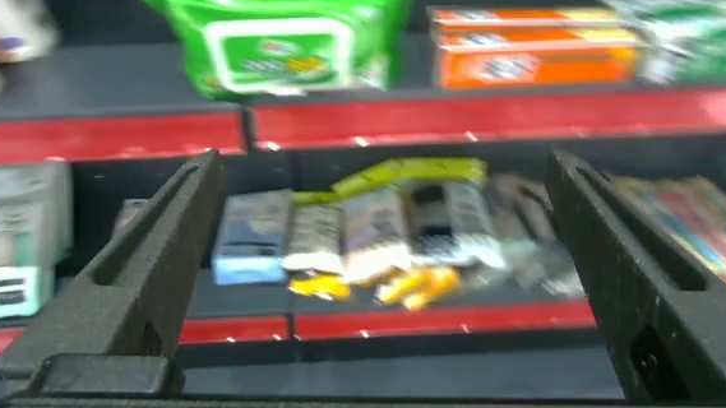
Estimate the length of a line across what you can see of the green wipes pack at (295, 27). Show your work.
Physical size ≈ 19.2 cm
Endpoints: (179, 35), (404, 21)
Size in pixels = sqrt((404 - 179)^2 + (35 - 21)^2) = 225 px
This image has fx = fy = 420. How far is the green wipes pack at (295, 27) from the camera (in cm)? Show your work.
Depth = focal length * physical size / size in pixels = 420 * 19.2 / 225 = 35.8 cm
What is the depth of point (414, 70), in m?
0.43
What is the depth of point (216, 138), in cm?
40.8
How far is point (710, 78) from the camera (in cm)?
41.7
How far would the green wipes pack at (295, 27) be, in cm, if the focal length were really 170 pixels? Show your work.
Depth = focal length * physical size / size in pixels = 170 * 19.2 / 225 = 14.5 cm
